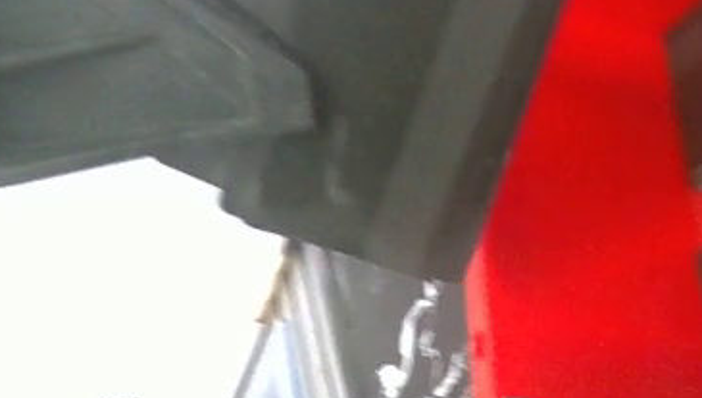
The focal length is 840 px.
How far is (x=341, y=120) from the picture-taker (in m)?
0.181

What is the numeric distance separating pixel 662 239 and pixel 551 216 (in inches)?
1.55

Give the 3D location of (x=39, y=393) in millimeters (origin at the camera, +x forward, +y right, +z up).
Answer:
(659, -254, -158)

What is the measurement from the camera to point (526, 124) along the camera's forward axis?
0.800ft

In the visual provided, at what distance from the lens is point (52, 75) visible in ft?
0.569

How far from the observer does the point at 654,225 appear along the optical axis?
247 mm

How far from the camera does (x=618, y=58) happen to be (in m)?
0.274

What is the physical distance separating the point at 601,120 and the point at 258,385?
45.4 centimetres

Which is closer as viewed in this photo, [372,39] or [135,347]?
[372,39]

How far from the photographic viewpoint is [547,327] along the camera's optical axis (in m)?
0.214

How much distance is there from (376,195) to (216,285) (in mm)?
460

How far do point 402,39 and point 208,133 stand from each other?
1.74 inches

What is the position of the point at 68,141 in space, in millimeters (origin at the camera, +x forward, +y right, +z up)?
(178, -60, 12)

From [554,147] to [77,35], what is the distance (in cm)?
13.6

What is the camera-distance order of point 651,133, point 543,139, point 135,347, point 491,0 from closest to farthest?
point 491,0
point 543,139
point 651,133
point 135,347

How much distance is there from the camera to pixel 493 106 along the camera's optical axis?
17.7 centimetres

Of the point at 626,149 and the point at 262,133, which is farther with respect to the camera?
the point at 626,149

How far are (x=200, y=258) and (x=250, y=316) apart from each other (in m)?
0.075

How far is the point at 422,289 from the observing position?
0.420m

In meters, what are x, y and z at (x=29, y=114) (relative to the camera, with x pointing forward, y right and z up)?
(0.176, -0.067, 0.017)

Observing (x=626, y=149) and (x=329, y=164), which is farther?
(x=626, y=149)

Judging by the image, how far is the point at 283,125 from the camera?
0.178 m

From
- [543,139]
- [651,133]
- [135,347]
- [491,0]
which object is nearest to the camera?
[491,0]
